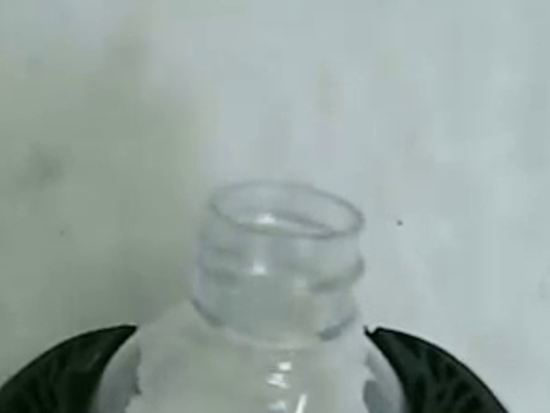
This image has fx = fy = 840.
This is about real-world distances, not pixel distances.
Let me check the distance from the spot at 85,267 to the spot at 370,256.

44 mm

How far into the scene is the spot at 85,267, counting from the camera?

130 mm

please estimate depth for the spot at 370,256

130 mm

What is the depth value of the spot at 515,276?

132 mm

Say how far the spot at 113,260 is from the spot at 323,115.

39 mm

How far apart are the spot at 293,241 and the spot at 515,276 in real space, point to point?

35 mm

